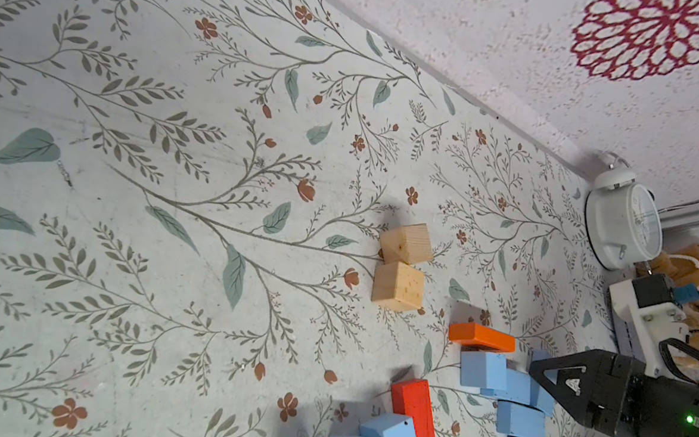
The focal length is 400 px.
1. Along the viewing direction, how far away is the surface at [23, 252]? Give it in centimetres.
20.4 cm
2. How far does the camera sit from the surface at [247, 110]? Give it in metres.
0.307 m
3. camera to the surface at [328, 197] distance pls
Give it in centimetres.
33.2 cm
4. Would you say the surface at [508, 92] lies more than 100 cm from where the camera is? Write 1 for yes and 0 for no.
0
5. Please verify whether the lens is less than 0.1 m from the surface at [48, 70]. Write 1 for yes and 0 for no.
0
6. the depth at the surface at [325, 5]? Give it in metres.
0.384 m
